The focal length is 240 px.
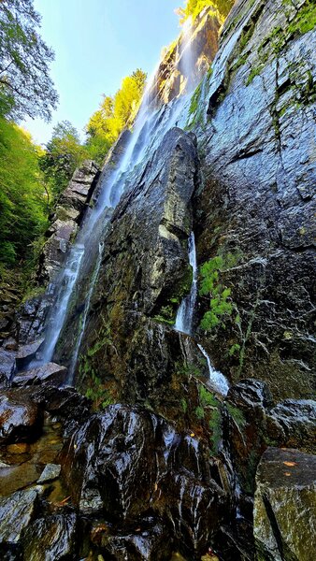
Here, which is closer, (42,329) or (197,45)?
(42,329)

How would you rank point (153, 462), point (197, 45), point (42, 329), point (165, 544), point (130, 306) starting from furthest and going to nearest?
point (197, 45) > point (42, 329) > point (130, 306) > point (153, 462) > point (165, 544)

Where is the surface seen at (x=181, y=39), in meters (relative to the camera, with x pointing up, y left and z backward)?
(18.37, -1.82, -18.67)

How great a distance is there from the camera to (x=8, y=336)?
10.6 m

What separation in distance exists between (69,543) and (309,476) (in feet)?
7.95

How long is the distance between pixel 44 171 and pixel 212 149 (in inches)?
695

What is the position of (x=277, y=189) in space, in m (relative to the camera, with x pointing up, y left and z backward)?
(1.71, -2.24, -4.60)

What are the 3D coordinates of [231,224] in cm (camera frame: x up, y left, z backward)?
(123, -162, -541)

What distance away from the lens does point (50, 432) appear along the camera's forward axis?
5.34 m

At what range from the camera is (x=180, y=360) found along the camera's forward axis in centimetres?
447

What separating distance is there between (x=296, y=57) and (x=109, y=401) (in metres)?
8.48

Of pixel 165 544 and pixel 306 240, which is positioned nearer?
pixel 165 544

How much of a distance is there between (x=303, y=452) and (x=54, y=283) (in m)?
12.7

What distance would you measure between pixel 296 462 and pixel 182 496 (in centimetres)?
136

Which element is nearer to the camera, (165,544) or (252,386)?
(165,544)

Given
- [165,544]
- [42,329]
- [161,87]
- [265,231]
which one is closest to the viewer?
[165,544]

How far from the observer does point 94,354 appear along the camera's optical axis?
6742mm

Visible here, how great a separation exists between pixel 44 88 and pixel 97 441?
672 inches

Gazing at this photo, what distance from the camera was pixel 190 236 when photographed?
631 centimetres

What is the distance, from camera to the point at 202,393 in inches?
154

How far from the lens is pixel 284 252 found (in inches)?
160

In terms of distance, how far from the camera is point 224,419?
3559mm

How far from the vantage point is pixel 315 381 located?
10.5 ft
